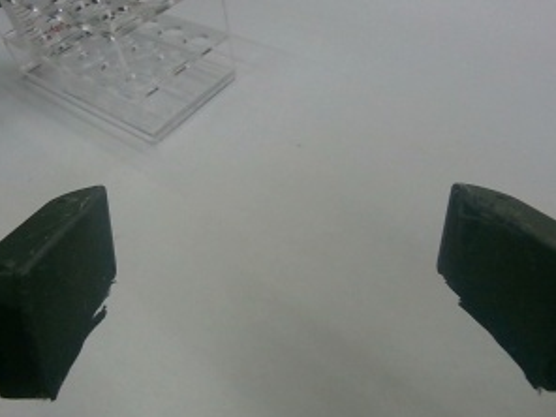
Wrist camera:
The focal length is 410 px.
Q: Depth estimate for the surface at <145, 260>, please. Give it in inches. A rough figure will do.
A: 8
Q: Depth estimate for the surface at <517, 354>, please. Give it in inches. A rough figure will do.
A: 3
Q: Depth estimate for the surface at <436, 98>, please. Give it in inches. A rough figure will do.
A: 10
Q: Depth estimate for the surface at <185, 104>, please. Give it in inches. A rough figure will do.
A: 10
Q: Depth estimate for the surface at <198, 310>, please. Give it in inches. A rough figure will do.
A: 7
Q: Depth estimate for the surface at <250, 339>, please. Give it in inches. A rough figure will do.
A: 7
